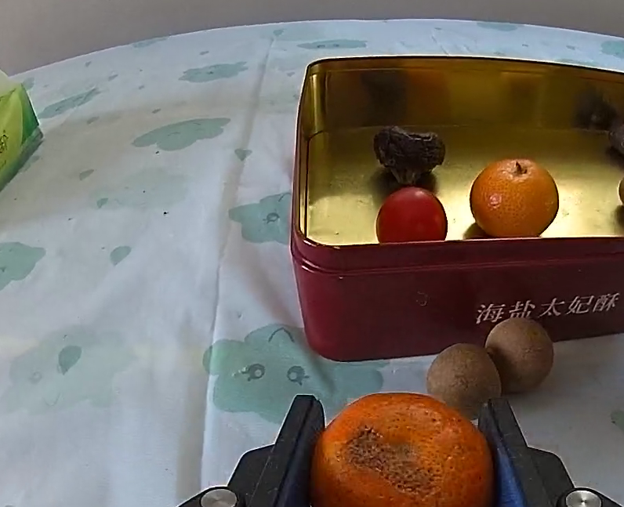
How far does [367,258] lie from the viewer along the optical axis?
0.141 metres

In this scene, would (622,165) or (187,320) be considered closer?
(187,320)

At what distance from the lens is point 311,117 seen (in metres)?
0.278

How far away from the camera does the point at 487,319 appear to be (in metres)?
0.156

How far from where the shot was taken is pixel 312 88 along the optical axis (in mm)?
274

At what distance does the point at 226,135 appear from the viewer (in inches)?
12.49

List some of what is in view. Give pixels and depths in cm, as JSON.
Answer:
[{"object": "orange", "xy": [401, 478], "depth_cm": 8.5}]

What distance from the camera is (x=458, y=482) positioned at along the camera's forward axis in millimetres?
84

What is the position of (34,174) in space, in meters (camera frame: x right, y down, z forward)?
(-0.209, -0.061, 0.314)

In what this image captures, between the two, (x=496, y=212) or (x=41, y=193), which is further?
(x=41, y=193)

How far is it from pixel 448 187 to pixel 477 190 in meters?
0.042

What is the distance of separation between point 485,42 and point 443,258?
41.5 cm

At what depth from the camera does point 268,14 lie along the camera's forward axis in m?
0.628

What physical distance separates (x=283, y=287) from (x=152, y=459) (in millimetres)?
89

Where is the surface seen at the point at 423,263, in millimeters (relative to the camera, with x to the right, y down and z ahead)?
(33, 3, 141)

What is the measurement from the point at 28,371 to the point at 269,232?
0.429 feet

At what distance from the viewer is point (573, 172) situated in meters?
0.256
